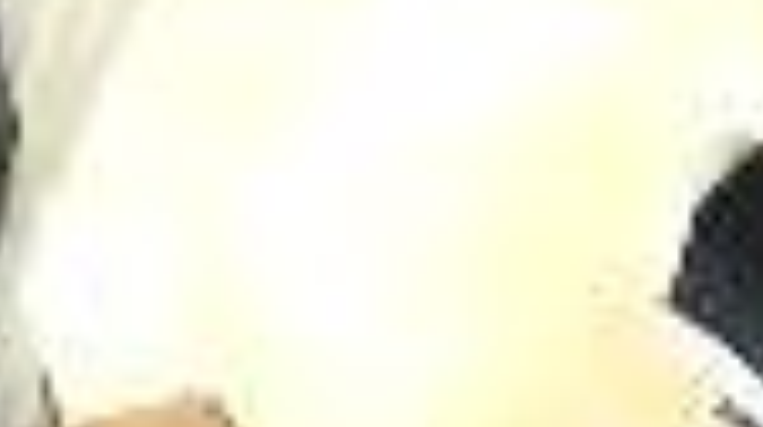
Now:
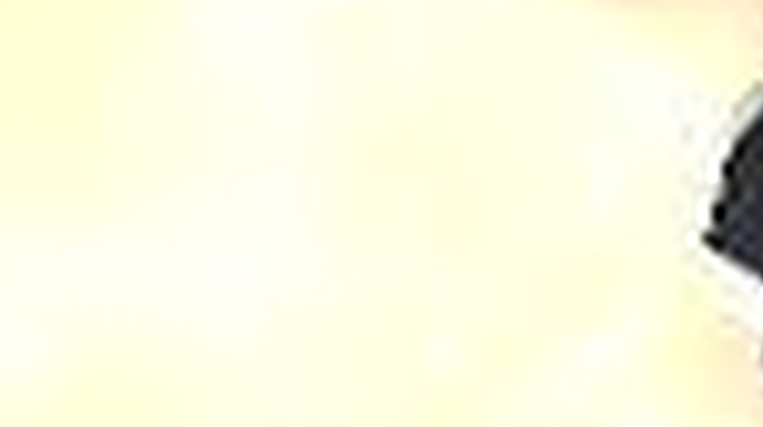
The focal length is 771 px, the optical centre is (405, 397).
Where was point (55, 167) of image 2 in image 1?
out of view
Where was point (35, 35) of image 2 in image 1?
out of view
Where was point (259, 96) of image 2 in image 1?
out of view
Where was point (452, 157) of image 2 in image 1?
out of view
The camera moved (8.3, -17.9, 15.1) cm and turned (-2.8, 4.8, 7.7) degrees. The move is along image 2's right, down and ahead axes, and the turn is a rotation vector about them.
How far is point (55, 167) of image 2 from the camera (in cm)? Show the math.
Match in image 1: out of view, so can't triangulate
Estimated depth: about 15.2 cm
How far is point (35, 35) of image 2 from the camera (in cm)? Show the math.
Match in image 1: out of view, so can't triangulate
Estimated depth: about 14.2 cm
